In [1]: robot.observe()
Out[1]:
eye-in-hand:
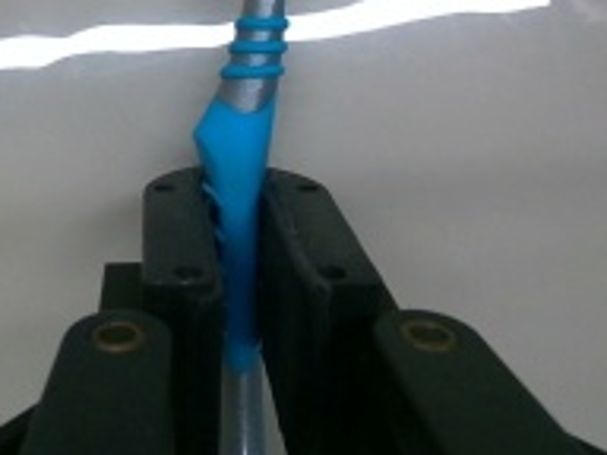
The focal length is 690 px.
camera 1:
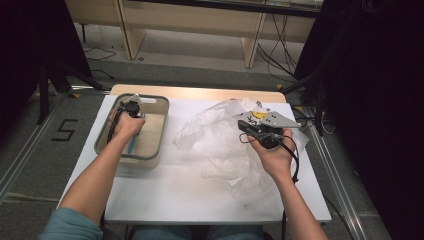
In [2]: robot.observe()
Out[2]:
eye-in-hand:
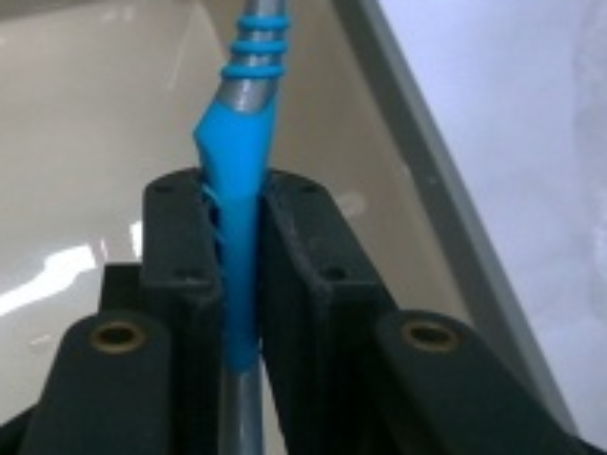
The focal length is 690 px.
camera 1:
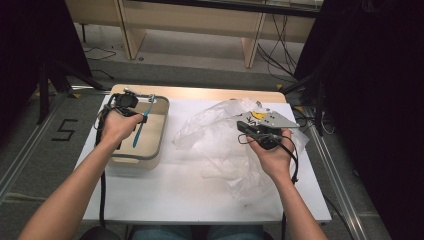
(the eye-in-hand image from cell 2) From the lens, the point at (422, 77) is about 11 inches away.
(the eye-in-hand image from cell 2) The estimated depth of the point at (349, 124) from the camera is 7 inches.
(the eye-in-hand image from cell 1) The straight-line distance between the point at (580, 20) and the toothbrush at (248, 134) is 3 inches.
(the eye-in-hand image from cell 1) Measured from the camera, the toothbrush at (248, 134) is 4 inches away.
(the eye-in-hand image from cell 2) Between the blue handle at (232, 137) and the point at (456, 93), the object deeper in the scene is the point at (456, 93).
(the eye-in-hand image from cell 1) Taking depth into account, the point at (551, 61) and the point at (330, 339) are 3 inches apart.
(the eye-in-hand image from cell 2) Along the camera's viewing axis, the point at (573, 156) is 11 inches out.
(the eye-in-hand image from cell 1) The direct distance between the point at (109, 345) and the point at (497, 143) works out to 3 inches.
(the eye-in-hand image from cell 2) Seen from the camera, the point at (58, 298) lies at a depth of 8 inches.
